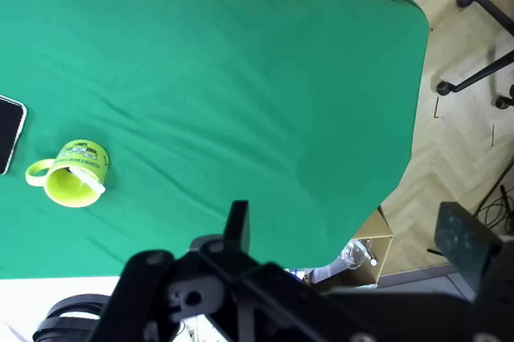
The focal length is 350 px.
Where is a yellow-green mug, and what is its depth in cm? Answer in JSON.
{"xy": [82, 156], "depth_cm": 59.8}
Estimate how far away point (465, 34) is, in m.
1.599
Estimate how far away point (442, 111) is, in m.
1.799
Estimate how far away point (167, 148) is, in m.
0.693
